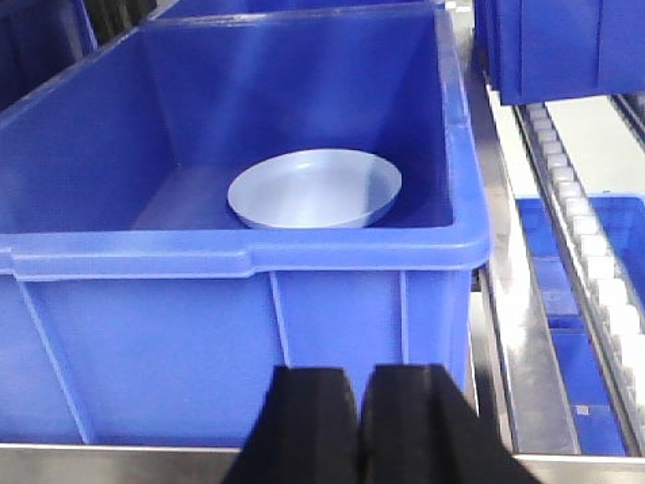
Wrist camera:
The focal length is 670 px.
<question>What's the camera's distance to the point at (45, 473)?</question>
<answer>Around 0.447 m.</answer>
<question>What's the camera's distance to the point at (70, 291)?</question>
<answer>Around 0.371 m.</answer>
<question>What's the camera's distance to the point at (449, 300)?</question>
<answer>Around 0.348 m.</answer>
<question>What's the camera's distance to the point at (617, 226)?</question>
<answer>Around 1.459 m.</answer>
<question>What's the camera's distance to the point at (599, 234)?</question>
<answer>Around 0.632 m.</answer>
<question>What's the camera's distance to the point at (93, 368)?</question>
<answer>Around 0.406 m.</answer>
